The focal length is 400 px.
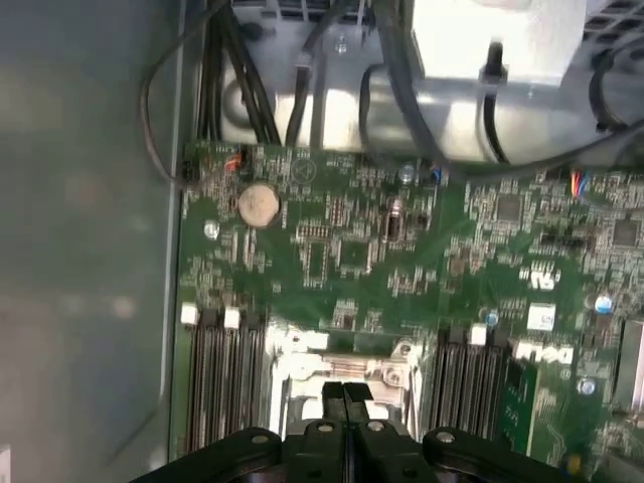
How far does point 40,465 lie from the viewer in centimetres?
11.8

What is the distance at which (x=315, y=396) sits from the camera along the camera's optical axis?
0.20 metres

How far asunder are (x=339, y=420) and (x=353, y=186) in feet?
0.38

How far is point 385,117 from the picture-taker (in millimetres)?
211

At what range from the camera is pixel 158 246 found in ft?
0.61

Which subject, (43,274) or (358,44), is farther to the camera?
(358,44)

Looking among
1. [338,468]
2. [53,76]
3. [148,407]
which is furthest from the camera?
[148,407]

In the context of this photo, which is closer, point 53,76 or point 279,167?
point 53,76

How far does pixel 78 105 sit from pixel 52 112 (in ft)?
0.04

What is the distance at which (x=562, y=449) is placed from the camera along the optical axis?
20.6cm

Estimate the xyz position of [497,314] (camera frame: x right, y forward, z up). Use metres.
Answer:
(0.090, 0.201, -0.034)

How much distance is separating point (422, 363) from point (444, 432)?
0.10 meters

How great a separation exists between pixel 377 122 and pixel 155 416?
18.8 cm

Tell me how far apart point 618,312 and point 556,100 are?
11.4 cm

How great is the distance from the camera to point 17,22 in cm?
9.7

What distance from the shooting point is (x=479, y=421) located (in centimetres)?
20.3

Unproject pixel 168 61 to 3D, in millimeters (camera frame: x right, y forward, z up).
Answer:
(-68, 178, 83)

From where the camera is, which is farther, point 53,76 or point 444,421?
point 444,421

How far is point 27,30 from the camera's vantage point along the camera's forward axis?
0.10 meters

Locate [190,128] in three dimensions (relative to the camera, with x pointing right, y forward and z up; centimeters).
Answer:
(-6.8, 20.7, 6.2)

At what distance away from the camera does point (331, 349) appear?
0.674 ft

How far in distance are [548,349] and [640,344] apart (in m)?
0.04

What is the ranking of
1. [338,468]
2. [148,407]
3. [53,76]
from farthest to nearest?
[148,407], [53,76], [338,468]
